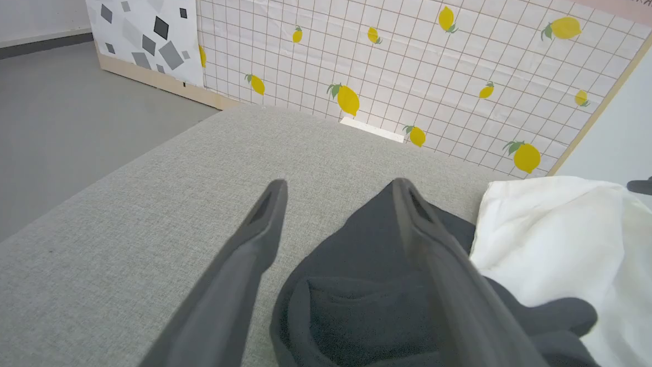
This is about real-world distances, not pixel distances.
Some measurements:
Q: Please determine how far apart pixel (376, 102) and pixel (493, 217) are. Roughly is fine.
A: approx. 27in
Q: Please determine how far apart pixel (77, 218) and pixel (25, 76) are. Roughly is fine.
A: approx. 59in
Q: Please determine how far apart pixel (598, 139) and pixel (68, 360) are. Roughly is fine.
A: approx. 52in
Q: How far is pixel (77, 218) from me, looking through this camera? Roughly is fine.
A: approx. 8in
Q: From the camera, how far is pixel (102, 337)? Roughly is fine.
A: approx. 6in
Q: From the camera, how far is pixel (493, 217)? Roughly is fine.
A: approx. 10in
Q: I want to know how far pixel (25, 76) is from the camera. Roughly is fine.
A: approx. 43in
